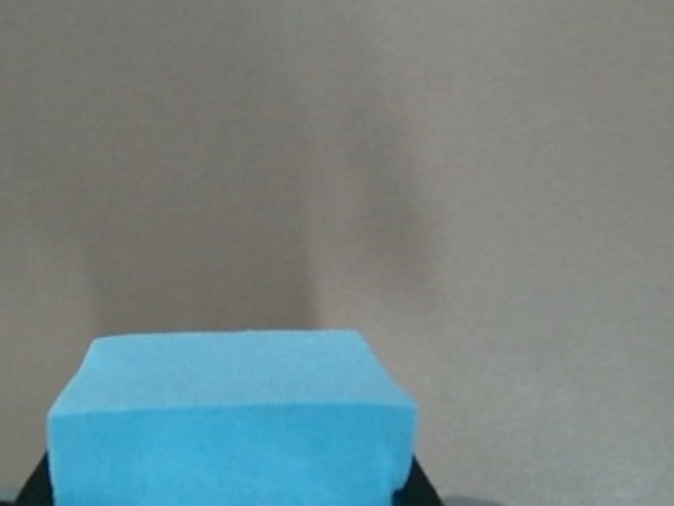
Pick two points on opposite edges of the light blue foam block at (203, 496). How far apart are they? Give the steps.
True span ≈ 5.3 cm
Endpoints: (55, 496), (390, 496)
Span in the image = 390 - 55 = 335 px
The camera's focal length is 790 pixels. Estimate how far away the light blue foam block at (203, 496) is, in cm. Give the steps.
Distance = focal length * true span / span in the image = 790 * 5.3 / 335 = 12.5 cm
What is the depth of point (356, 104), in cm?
22.1
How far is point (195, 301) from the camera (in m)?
0.227
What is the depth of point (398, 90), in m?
0.219
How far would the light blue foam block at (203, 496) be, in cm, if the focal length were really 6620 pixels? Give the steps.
Distance = focal length * true span / span in the image = 6620 * 5.3 / 335 = 104.7 cm
